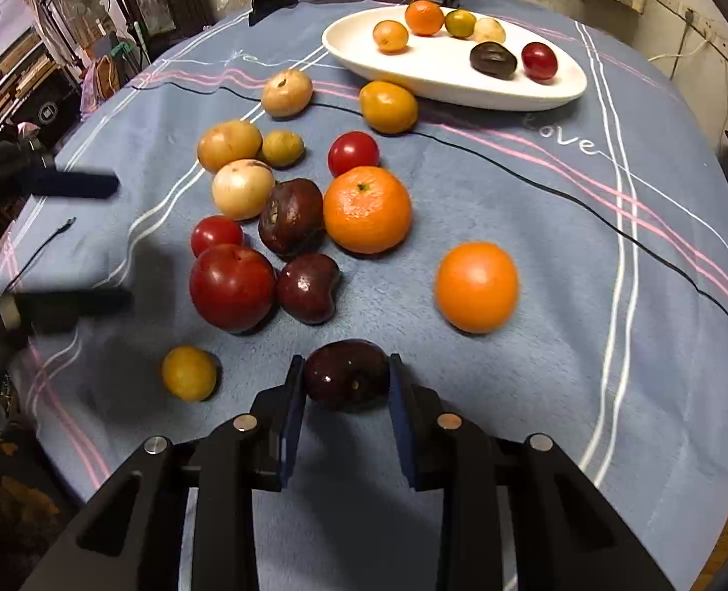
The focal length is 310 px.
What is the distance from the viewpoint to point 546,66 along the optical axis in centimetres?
18.6

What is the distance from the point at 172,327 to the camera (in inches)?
5.95

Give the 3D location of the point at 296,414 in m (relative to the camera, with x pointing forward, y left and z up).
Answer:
(0.095, 0.022, -0.039)

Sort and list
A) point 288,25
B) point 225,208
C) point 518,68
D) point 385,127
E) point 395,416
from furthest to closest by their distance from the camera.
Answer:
point 288,25 → point 518,68 → point 385,127 → point 225,208 → point 395,416

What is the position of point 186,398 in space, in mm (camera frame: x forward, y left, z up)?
(125, 85, -50)

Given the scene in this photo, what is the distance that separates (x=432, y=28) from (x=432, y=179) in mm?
240

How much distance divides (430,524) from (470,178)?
18.6cm

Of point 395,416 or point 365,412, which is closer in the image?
point 395,416

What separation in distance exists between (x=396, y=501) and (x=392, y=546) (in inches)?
0.95

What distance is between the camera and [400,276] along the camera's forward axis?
15.3 centimetres

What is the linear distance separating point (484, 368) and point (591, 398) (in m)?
0.06

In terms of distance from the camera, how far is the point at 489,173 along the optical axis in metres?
0.17

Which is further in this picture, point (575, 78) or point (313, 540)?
point (575, 78)

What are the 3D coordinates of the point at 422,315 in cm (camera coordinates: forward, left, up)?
(14.4, -2.7, -1.0)

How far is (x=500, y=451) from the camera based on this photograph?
0.07 m

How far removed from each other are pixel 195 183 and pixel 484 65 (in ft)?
0.87

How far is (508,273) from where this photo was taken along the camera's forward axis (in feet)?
0.38

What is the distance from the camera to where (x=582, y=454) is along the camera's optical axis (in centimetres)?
10.5

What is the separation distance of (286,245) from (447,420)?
0.11m

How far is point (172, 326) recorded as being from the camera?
15.1 cm

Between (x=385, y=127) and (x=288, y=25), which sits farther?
(x=288, y=25)

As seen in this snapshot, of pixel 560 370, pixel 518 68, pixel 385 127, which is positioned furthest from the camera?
pixel 518 68

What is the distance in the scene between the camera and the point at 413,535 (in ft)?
0.34
